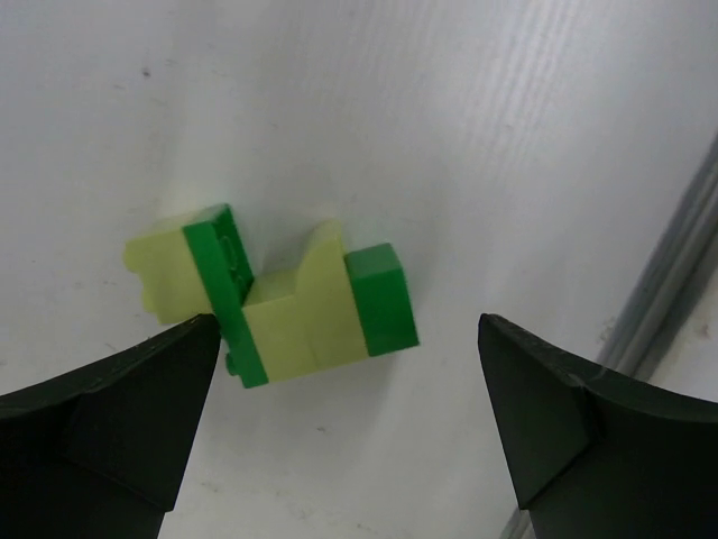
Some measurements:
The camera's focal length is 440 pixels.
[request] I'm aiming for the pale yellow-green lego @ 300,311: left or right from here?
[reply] Left
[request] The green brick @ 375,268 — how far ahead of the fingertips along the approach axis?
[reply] Around 0.018 m
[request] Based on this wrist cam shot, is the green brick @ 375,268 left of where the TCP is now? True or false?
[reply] False
